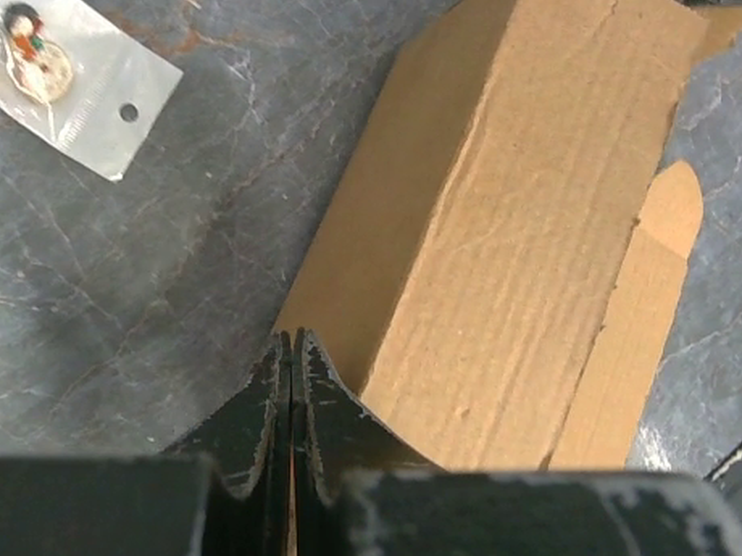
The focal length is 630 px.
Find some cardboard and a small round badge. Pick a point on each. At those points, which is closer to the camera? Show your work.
Cardboard: pixel (454, 287), depth ≈ 14.7 cm
Small round badge: pixel (41, 71), depth ≈ 19.0 cm
Depths: 14.7 < 19.0
Answer: cardboard
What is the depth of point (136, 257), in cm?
20.9
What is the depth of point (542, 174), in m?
0.15
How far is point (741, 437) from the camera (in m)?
0.35
